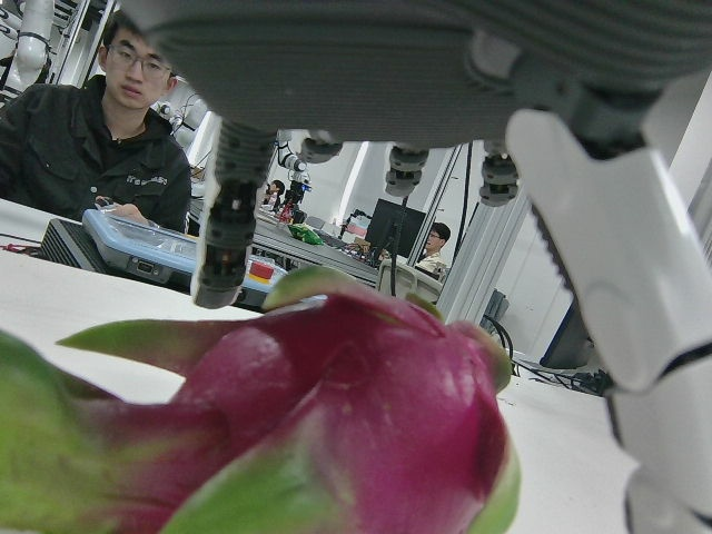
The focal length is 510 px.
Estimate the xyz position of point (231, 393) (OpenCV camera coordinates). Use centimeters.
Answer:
(-3.2, 3.3, 13.1)

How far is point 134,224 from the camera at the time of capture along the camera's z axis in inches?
27.95

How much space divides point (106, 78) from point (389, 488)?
59.00 inches

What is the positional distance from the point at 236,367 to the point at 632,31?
0.372ft

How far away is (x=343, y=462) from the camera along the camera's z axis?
0.12m

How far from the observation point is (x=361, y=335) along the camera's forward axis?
147mm

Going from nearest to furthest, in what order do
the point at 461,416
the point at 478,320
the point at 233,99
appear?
the point at 233,99 → the point at 461,416 → the point at 478,320

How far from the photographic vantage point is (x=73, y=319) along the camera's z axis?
0.34 metres

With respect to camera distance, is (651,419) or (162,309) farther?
(162,309)

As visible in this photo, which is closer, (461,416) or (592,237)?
(592,237)

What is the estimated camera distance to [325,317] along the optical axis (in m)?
0.15

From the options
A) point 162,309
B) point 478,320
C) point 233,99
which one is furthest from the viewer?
point 478,320

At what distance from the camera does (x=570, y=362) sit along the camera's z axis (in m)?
1.01

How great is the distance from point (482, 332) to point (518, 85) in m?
0.12

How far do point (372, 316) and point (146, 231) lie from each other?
23.74 inches

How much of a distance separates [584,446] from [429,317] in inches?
18.58

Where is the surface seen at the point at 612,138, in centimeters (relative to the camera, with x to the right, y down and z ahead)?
(3.6, -1.8, 7.2)

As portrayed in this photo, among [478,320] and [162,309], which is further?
[478,320]

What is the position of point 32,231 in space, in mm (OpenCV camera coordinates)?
(-523, -53, 826)

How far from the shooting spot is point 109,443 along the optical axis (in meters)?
0.11

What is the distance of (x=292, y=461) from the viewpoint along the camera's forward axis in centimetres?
10.8

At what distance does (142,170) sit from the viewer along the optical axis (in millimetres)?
1355

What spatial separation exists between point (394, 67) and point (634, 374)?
0.193ft
